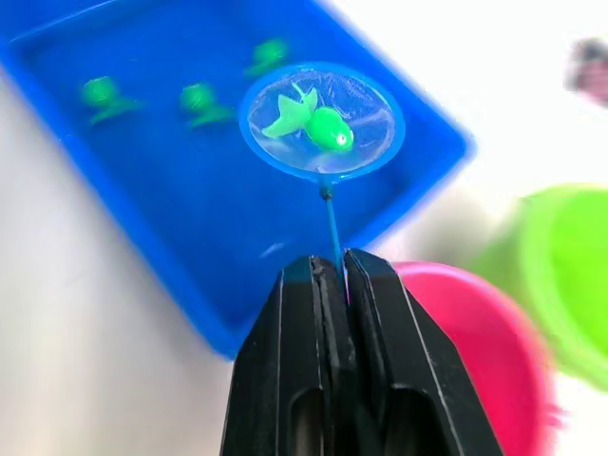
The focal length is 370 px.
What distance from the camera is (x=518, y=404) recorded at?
0.168 m

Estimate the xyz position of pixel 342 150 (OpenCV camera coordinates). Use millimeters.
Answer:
(18, -35, 172)

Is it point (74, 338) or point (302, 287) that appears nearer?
point (302, 287)

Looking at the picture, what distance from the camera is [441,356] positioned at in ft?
0.199

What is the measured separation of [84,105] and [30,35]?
0.071 m

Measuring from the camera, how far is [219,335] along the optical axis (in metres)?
0.189

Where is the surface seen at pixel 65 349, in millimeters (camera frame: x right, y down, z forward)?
(-140, 72, 215)

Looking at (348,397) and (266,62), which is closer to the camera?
(348,397)

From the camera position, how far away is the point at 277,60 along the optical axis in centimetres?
29.8

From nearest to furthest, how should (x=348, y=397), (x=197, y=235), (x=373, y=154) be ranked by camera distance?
1. (x=348, y=397)
2. (x=373, y=154)
3. (x=197, y=235)

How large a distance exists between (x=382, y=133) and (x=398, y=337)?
13.3cm

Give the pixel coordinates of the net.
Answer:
(322, 121)

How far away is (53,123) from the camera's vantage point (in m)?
0.224

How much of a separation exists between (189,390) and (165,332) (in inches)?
1.45

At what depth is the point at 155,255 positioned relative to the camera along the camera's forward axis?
0.661ft

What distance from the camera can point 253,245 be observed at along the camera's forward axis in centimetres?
24.2

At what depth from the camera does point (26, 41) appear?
0.887 feet

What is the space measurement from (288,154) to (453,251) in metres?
0.150
